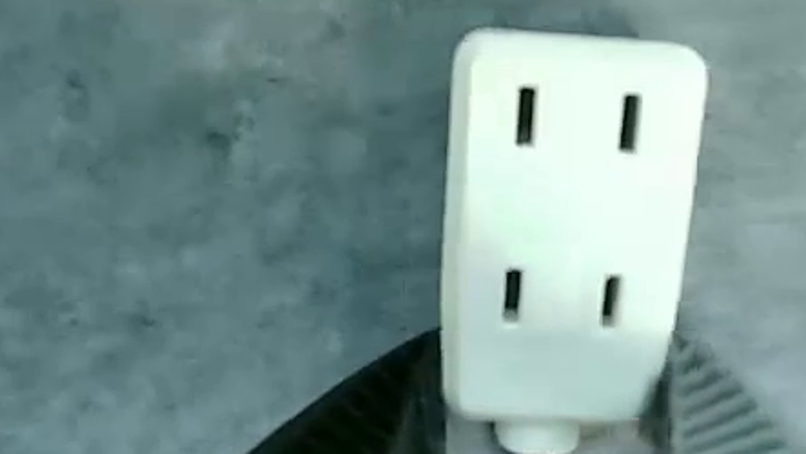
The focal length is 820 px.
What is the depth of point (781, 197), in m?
0.119
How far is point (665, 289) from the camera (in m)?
0.107
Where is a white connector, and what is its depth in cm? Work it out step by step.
Pixel: (572, 129)
Opposite edges: (445, 239), (682, 254)
Apparent span = sqrt((682 - 445)^2 + (254 - 239)^2) = 237 px
Actual span ≈ 3.1 cm
Depth = focal length * actual span / apparent span = 820 * 3.1 / 237 = 10.7 cm
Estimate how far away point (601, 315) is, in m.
0.112
